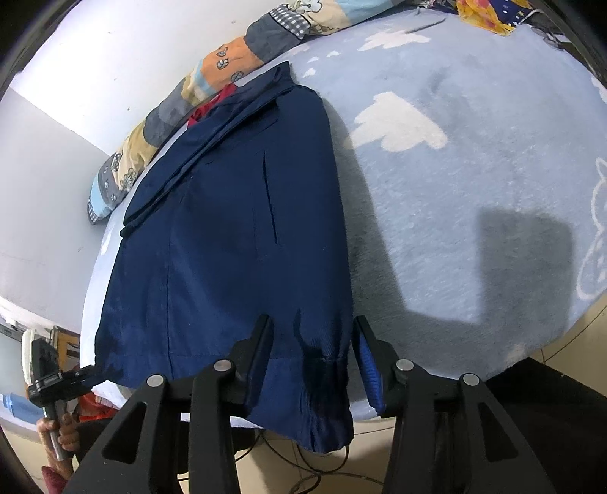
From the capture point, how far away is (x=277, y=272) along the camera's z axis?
6.41 inches

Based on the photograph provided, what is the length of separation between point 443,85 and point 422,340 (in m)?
0.234

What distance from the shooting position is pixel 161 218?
0.322 metres

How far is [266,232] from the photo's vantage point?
0.183 m

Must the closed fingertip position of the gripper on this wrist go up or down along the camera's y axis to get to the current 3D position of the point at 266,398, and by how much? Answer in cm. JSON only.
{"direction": "down", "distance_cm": 5.1}

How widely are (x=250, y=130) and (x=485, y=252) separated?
29.2 cm

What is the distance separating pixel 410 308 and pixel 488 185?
9.8 cm

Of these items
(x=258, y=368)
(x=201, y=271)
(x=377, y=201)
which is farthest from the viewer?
(x=201, y=271)

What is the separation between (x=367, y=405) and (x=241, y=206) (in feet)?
0.639

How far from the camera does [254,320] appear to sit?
15.8cm

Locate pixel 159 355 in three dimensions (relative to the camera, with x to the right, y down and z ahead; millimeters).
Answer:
(-162, 104, 203)

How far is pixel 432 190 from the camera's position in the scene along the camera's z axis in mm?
133

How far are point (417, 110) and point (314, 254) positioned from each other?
16.0 cm

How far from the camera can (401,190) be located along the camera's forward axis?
0.476ft

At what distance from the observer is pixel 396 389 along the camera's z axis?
67 mm

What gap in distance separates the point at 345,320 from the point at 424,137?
0.148 m

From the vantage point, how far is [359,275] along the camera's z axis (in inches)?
5.52

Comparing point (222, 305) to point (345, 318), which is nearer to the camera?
point (345, 318)

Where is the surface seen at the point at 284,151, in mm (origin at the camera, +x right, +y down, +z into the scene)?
(-22, -104, 206)

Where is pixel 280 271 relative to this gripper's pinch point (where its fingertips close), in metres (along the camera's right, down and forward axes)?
(-0.020, -0.029, 0.032)

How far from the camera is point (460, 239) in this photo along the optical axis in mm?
115

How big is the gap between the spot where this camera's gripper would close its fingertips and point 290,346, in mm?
18

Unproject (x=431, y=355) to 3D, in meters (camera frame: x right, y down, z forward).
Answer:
(0.065, 0.049, 0.103)

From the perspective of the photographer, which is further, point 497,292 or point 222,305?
point 222,305

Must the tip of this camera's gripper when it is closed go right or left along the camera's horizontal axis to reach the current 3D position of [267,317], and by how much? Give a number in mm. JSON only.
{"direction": "left", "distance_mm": 21}

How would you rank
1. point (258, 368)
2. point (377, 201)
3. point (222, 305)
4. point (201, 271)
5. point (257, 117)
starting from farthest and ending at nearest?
point (257, 117), point (201, 271), point (222, 305), point (377, 201), point (258, 368)

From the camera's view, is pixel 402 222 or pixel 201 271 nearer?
pixel 402 222
